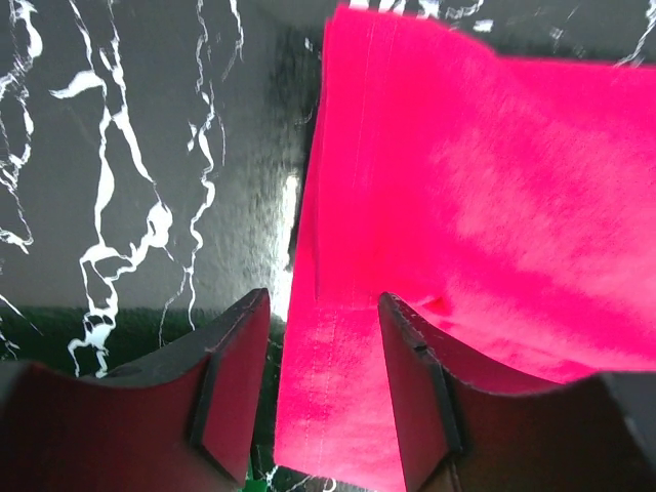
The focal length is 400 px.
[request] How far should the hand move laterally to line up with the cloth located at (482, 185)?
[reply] 5.6 cm right, approximately.
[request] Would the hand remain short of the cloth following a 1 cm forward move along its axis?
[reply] Yes.
